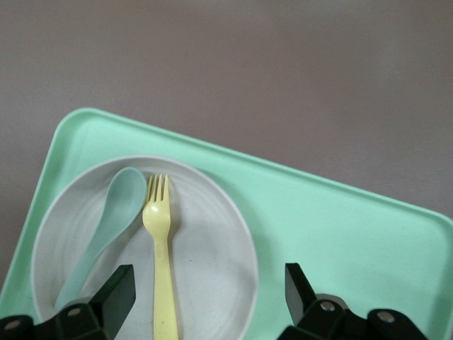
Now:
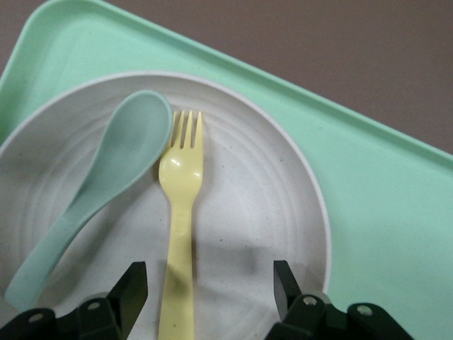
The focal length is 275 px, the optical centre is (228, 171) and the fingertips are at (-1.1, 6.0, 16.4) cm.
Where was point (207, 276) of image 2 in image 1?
[183, 286]
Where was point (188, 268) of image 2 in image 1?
[167, 281]
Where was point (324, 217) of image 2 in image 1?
[250, 240]
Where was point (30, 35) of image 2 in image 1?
[59, 137]
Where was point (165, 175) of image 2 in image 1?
[147, 219]
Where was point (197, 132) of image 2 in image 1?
[164, 189]
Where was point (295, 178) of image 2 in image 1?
[232, 214]
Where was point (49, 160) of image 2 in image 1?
[75, 216]
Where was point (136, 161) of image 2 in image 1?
[128, 212]
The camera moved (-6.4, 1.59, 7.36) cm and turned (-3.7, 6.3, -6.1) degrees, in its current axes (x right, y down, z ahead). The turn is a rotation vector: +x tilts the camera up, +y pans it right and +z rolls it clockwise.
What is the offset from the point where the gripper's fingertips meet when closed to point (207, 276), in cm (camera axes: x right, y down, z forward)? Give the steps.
Match in image 1: (183, 286)
Lens distortion: small
Corrected for the turn = (183, 286) rotated by (3.7, -6.3, 6.1) degrees = (142, 261)
Disparity in x = 142 - 207 = -65 px
Pixels from centre = 142 - 228 = -86 px
Depth = (focal length * move right - pixels from centre * move ahead) / disparity = (275 * (-6.4) - (-86) * 7.36) / (-65) = (-1760 - (-632.96)) / (-65) = -1127.04 / (-65) = 17.3 cm
Right of the camera = (x - centre x) * depth / focal length = (207 - 228) * 17.3 / 275 = -1.3 cm
Down from the camera = (y - centre y) * depth / focal length = (276 - 171) * 17.3 / 275 = 6.6 cm
Offset = (right, down, depth) - fingertips = (-1.3, 6.6, 17.3) - (-1.1, 6.0, 16.4) = (-0.2, 0.6, 0.9) cm
If I closed now, would that point be between the fingertips? maybe
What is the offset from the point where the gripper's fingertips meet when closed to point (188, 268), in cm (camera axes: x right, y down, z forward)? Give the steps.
Match in image 1: (167, 281)
Lens distortion: small
Corrected for the turn = (167, 281) rotated by (3.7, -6.3, 6.1) degrees = (126, 255)
Disparity in x = 126 - 188 = -62 px
Pixels from centre = 126 - 228 = -102 px
Depth = (focal length * move right - pixels from centre * move ahead) / disparity = (275 * (-6.4) - (-102) * 7.36) / (-62) = (-1760 - (-750.72)) / (-62) = -1009.28 / (-62) = 16.3 cm
Right of the camera = (x - centre x) * depth / focal length = (188 - 228) * 16.3 / 275 = -2.4 cm
Down from the camera = (y - centre y) * depth / focal length = (268 - 171) * 16.3 / 275 = 5.7 cm
Offset = (right, down, depth) - fingertips = (-2.4, 5.7, 16.3) - (-1.1, 6.0, 16.4) = (-1.3, -0.3, -0.1) cm
If I closed now, would that point be between the fingertips? yes
